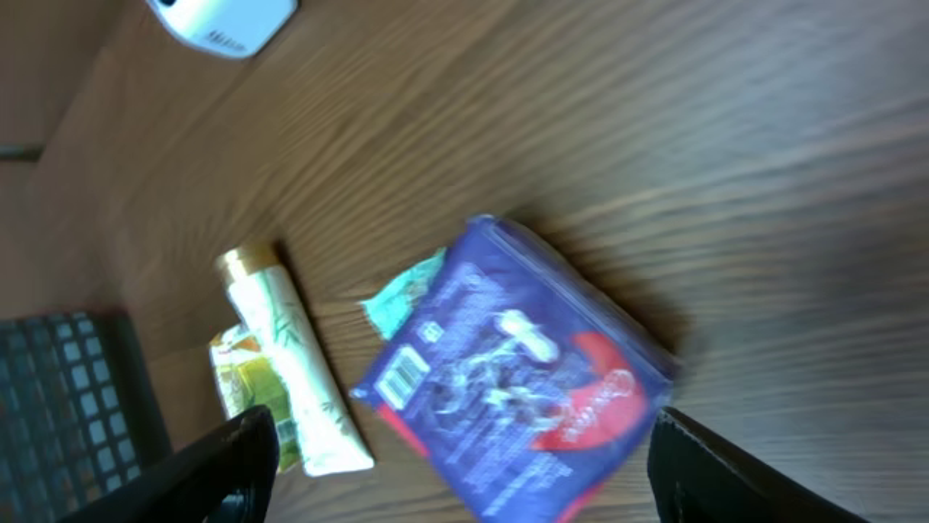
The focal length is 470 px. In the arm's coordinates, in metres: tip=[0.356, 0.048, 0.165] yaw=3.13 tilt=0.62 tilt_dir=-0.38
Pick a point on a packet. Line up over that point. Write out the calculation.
Packet: pixel (517, 379)
Where the gripper would land: (654, 267)
Offset right in the picture ≈ -0.045 m
Offset up in the picture ≈ -0.051 m
Picture right, in the arm's axes = (cos(yaw), sin(yaw)) = (cos(3.13), sin(3.13)) = (-1.000, 0.012)
Picture up, in the arm's axes = (-sin(yaw), cos(yaw)) = (-0.012, -1.000)
Move = offset right × picture right + offset up × picture up = -0.045 × (-1.000, 0.012) + (-0.051) × (-0.012, -1.000) = (0.046, 0.050) m
Target = tip + move = (0.356, 0.048) + (0.046, 0.050) = (0.402, 0.098) m
Length of the move = √(0.046² + 0.050²) = 0.068 m
Already lined up (within 0.02 m)? 0.068 ≥ 0.02, so no
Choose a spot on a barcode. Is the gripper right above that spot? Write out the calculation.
Barcode: pixel (408, 369)
Where the gripper would land: (654, 267)
Offset right in the picture ≈ -0.110 m
Offset up in the picture ≈ -0.061 m
Picture right, in the arm's axes = (cos(yaw), sin(yaw)) = (cos(3.13), sin(3.13)) = (-1.000, 0.012)
Picture up, in the arm's axes = (-sin(yaw), cos(yaw)) = (-0.012, -1.000)
Move = offset right × picture right + offset up × picture up = -0.110 × (-1.000, 0.012) + (-0.061) × (-0.012, -1.000) = (0.111, 0.060) m
Target = tip + move = (0.356, 0.048) + (0.111, 0.060) = (0.467, 0.108) m
Length of the move = √(0.111² + 0.060²) = 0.126 m
Lined up (within 0.02 m)? 0.126 ≥ 0.02, so no
